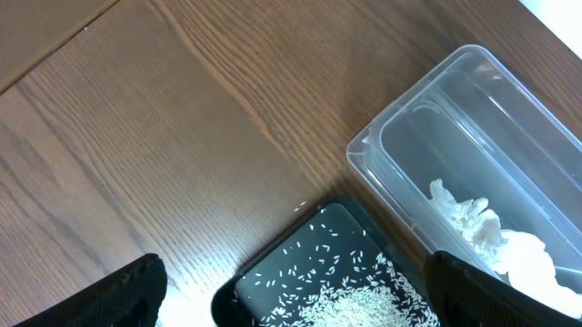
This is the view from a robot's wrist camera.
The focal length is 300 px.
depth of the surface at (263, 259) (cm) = 33.6
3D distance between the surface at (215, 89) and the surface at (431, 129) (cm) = 27.0
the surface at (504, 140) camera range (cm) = 35.4
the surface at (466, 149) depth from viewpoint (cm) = 35.4
